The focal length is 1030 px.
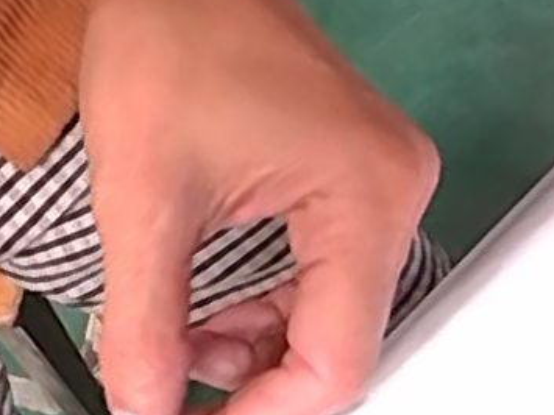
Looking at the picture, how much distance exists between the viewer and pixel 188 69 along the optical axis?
0.209 meters

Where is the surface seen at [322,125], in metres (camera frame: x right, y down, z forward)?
(0.009, -0.016, 0.204)

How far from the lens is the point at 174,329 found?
209mm

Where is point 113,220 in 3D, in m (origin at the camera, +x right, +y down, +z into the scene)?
(-0.033, 0.003, 0.207)

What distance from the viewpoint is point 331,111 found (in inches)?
8.12

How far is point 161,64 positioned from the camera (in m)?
0.209

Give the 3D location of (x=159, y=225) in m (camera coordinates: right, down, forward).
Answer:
(-0.024, 0.004, 0.207)

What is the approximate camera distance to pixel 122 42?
212mm

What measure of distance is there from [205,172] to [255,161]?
11mm

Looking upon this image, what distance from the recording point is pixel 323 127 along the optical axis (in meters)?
0.204

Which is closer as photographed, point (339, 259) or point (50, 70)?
point (339, 259)

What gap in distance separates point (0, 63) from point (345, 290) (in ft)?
0.751

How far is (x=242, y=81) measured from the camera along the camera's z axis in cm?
20.9

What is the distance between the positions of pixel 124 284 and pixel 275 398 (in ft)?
0.126

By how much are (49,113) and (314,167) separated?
22.7cm

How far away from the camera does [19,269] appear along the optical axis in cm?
45.3

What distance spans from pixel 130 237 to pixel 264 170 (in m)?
0.030

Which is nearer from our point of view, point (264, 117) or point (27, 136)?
point (264, 117)

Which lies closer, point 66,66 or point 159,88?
point 159,88

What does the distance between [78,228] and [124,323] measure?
9.32 inches

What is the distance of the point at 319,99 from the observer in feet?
0.681
